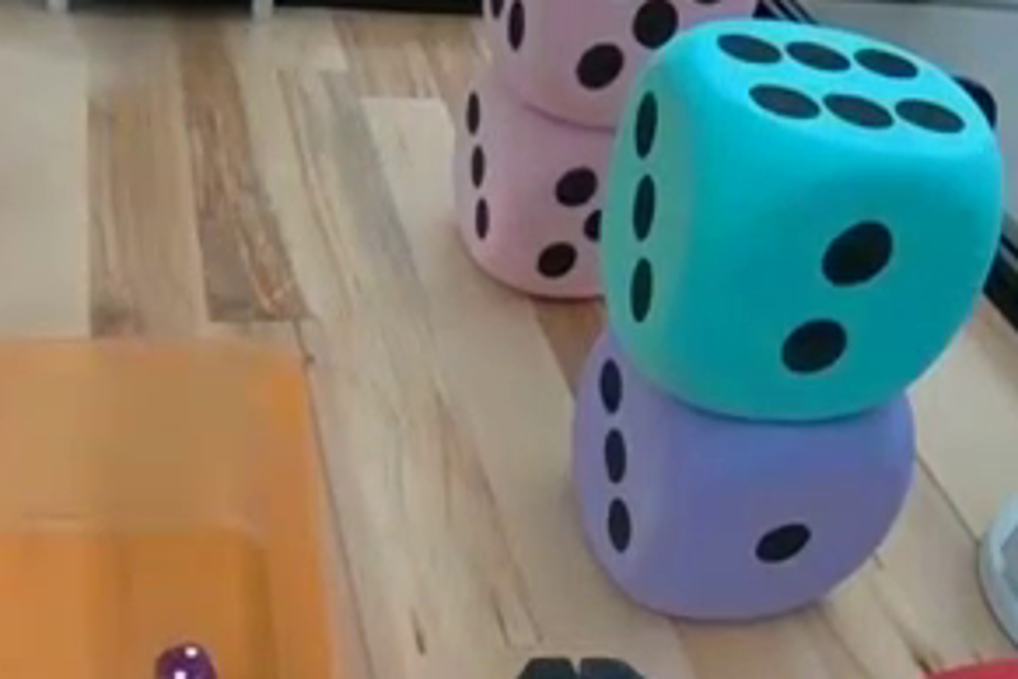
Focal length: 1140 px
If a robot used the purple bead at (183, 663)'s position as its estimate of where the teal cube at (806, 173) is, which way would that estimate be off in the image, left or right?
Left
If the goal is to get the purple bead at (183, 663) farther from the photo's vertical midline, should I tap its right or left side?
Right
When handing tools across in bottom-to-top image order, which of the purple cube at (736, 509) or the teal cube at (806, 173) passes over last?
The teal cube
To drop the purple cube at (736, 509) out of the shot soonest, which way should the camera pan, right or left?
Left
Which side of the image centre has room free of the teal cube at (806, 173), left or right?
Left
Suppose you stand behind the camera facing the same way. Which shoulder, right or left, is the purple cube at (736, 509) farther from?
Left
